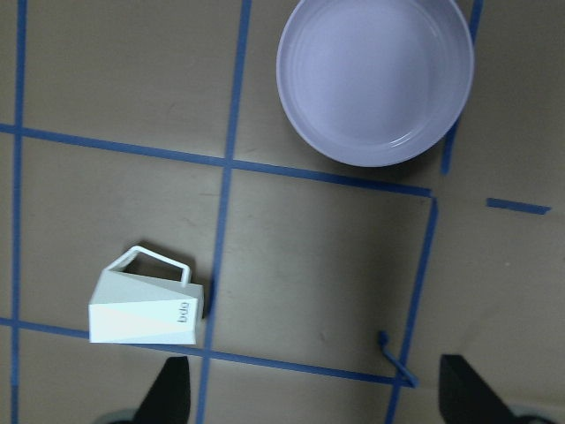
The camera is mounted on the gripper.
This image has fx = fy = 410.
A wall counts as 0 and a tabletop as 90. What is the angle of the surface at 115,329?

83°

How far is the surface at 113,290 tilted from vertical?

34°

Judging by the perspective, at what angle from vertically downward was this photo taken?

11°

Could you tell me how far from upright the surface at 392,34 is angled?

89°

